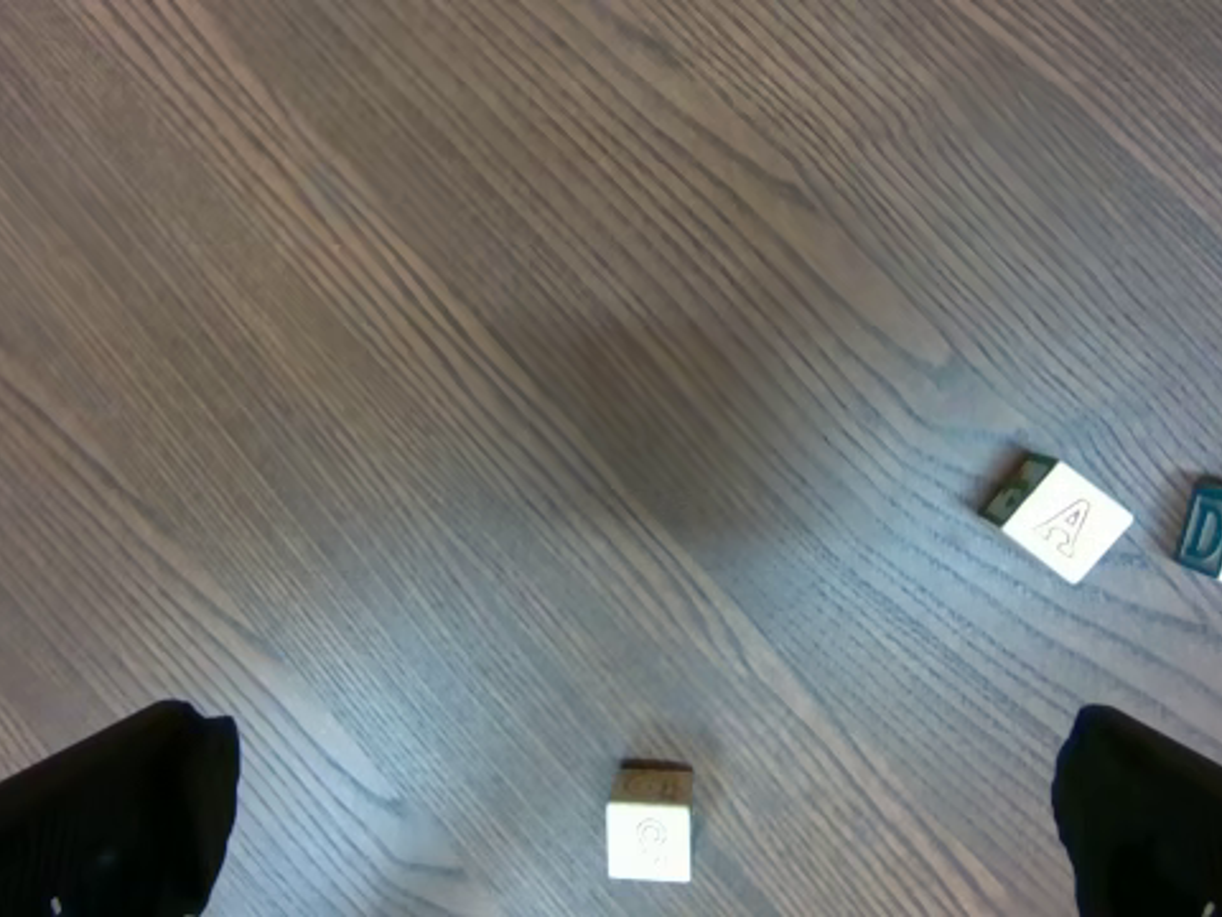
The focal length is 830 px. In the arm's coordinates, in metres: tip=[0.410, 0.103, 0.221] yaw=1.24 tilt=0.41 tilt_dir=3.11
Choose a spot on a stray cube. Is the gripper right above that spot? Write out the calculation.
Stray cube: pixel (647, 811)
Spot straight below the gripper: (686, 511)
Gap right in the image: about -0.011 m
Gap up in the image: about -0.107 m
Image right, in the arm's axes = (cos(yaw), sin(yaw)) = (cos(1.24), sin(1.24)) = (0.325, 0.946)
Image up, in the arm's axes = (-sin(yaw), cos(yaw)) = (-0.946, 0.325)
Move = gap right * image right + gap up * image up = -0.011 * (0.325, 0.946) + (-0.107) * (-0.946, 0.325) = (0.098, -0.045) m
Target = tip + move = (0.410, 0.103) + (0.098, -0.045) = (0.508, 0.058) m
Distance to move = sqrt(0.098^2 + (-0.045)^2) = 0.108 m
Lined up (within 0.02 m)? 0.108 >= 0.02, so no
